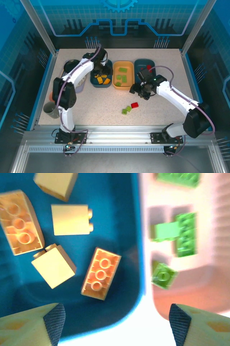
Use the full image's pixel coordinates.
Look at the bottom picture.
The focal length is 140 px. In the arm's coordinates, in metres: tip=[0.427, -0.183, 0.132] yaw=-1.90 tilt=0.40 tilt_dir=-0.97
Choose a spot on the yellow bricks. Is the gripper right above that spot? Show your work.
Yellow bricks: pixel (70, 220)
Where the gripper would land: (99, 275)
Offset right in the picture: about -0.032 m
Offset up in the picture: about 0.067 m
Picture right, in the arm's axes = (cos(yaw), sin(yaw)) = (cos(-1.90), sin(-1.90)) = (-0.323, -0.946)
Picture up, in the arm's axes = (-sin(yaw), cos(yaw)) = (0.946, -0.323)
Move = offset right * picture right + offset up * picture up = -0.032 * (-0.323, -0.946) + 0.067 * (0.946, -0.323) = (0.074, 0.009) m
New position = tip + move = (0.427, -0.183) + (0.074, 0.009) = (0.501, -0.174) m
Length of the move = sqrt(0.074^2 + 0.009^2) = 0.075 m
Lined up (within 0.02 m)? 0.075 >= 0.02, so no
